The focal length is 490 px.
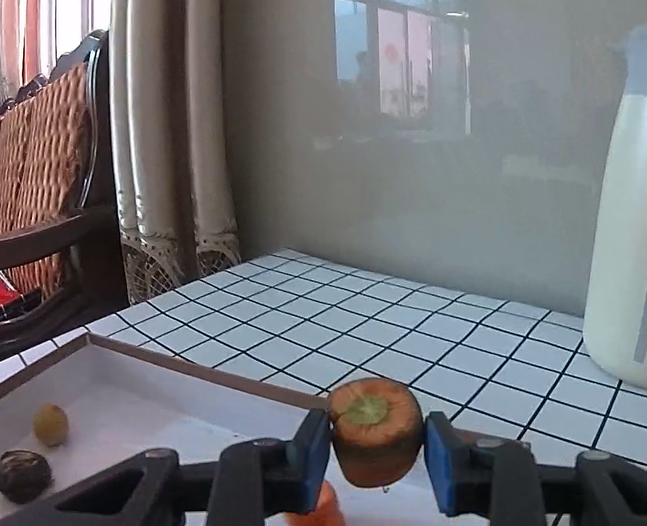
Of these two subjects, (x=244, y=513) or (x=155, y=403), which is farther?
(x=155, y=403)

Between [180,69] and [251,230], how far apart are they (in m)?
0.268

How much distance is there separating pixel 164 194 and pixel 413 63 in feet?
1.268

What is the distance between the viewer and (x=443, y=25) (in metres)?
0.475

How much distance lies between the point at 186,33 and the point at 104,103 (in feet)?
0.755

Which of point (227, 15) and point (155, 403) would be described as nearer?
point (155, 403)

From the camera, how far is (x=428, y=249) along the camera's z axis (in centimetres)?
55.6

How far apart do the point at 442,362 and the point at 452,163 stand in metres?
0.232

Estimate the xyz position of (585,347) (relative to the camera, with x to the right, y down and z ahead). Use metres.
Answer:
(0.223, 0.070, 0.376)

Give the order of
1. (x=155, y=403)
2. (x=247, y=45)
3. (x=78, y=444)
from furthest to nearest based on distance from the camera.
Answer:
(x=247, y=45) → (x=155, y=403) → (x=78, y=444)

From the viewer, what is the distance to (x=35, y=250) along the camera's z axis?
26.94 inches

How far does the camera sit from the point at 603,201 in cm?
32.8

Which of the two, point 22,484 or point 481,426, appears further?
point 481,426

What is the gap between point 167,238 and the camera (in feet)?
2.289

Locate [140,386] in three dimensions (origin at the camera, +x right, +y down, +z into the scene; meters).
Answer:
(-0.137, 0.088, 0.339)

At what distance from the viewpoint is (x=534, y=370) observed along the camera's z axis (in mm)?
352

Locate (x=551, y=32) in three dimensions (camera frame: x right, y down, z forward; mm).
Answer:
(210, -227, 400)

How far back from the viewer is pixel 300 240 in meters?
0.693

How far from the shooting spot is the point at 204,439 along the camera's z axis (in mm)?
298

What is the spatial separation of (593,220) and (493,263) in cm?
12.2

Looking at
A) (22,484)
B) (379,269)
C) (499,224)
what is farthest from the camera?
(379,269)

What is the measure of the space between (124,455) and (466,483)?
0.263m

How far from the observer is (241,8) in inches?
26.40
